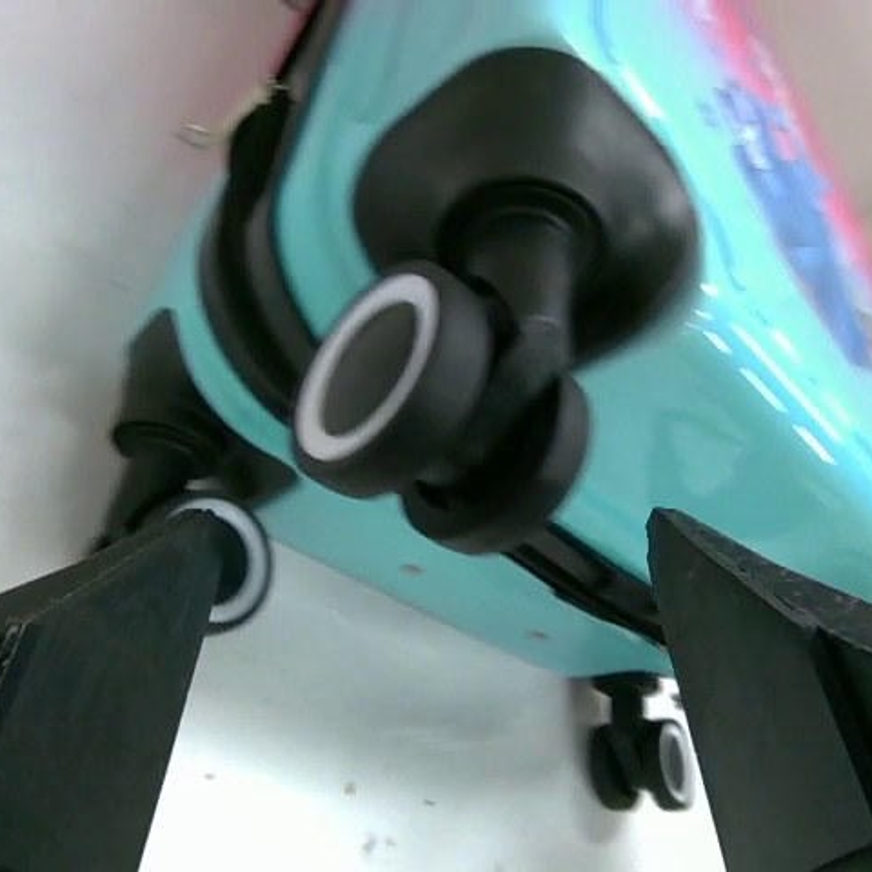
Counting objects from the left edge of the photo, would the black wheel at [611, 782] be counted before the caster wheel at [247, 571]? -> no
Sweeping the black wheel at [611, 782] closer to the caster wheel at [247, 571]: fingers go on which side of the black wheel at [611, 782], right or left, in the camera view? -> right
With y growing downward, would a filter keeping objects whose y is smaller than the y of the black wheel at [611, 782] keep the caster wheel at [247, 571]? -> yes
